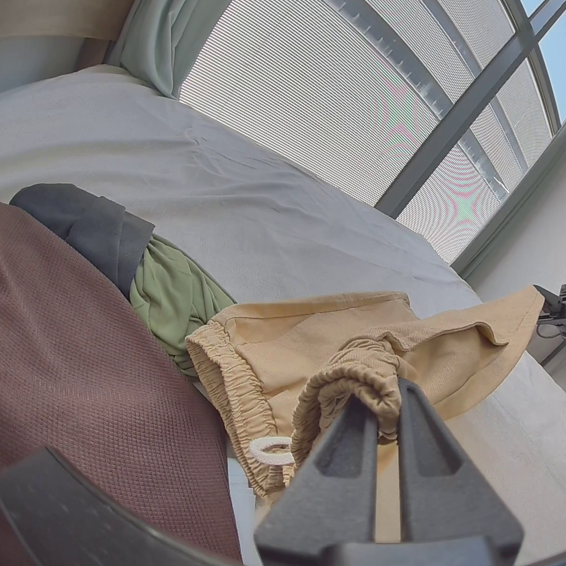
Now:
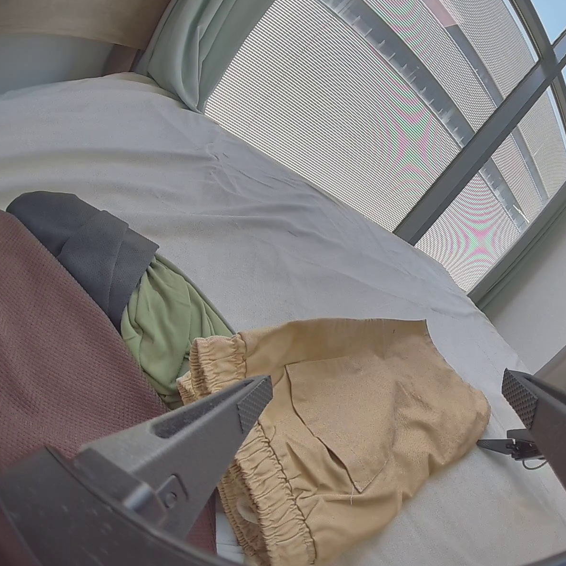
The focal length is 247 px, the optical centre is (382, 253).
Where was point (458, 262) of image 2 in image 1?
[443, 231]
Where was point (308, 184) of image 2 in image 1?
[288, 162]
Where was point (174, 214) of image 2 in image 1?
[164, 197]
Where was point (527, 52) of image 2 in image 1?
[504, 24]
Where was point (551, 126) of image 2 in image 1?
[530, 97]
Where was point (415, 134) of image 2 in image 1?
[393, 108]
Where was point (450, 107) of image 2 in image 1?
[429, 80]
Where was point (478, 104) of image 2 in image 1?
[456, 76]
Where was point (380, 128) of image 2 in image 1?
[357, 103]
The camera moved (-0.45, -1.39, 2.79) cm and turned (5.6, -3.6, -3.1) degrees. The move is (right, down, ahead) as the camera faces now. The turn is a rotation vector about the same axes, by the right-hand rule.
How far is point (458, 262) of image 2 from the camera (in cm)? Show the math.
In image 1: (443, 231)
Lens distortion: small
Without the rotation = (443, 231) rotated by (-5.6, 3.6, 3.1) degrees = (460, 259)
Shift in y = 259 - 262 = -3 px, too small to triangulate
Depth ~ 190.4 cm
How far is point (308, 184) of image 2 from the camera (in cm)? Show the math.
In image 1: (288, 162)
Lens distortion: too large to triangulate
Depth ~ 97.3 cm
